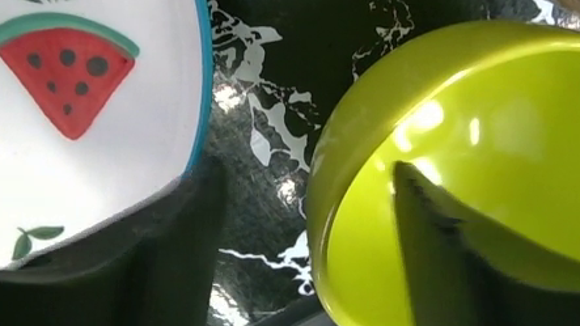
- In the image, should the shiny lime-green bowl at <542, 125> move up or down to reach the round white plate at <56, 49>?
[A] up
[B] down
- A
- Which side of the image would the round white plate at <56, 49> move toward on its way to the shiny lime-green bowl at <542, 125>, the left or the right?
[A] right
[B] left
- A
